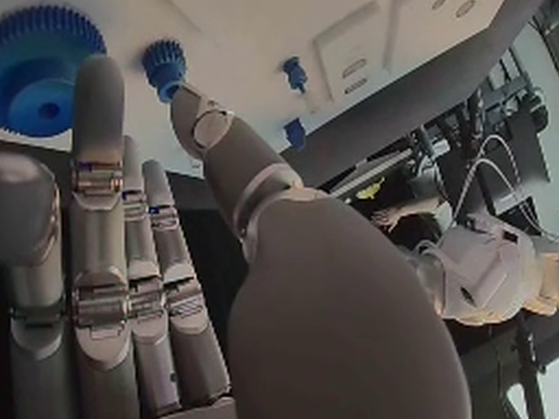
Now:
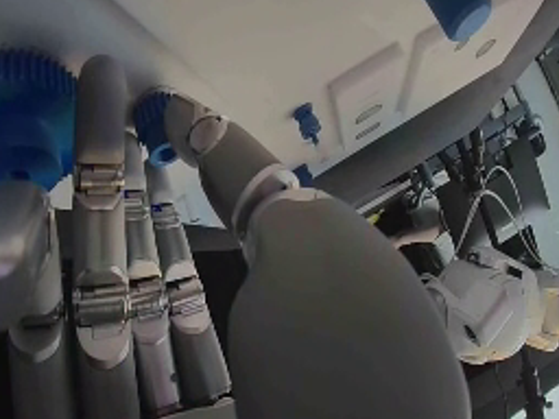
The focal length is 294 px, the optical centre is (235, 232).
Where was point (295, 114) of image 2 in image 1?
[284, 67]
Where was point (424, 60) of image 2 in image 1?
[402, 17]
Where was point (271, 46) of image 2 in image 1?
[258, 4]
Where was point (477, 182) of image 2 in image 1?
[474, 149]
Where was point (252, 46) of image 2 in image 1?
[242, 4]
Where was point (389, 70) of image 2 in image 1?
[369, 27]
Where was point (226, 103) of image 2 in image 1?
[222, 54]
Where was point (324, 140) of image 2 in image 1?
[313, 94]
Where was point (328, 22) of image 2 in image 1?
out of view
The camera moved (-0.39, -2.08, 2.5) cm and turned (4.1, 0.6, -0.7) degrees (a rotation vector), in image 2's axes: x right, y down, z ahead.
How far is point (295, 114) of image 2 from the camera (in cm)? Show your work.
In image 1: (284, 67)
Lens distortion: too large to triangulate
Depth ≈ 18.4 cm
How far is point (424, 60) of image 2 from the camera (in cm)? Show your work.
In image 1: (402, 17)
Lens distortion: too large to triangulate
Depth ≈ 16.4 cm
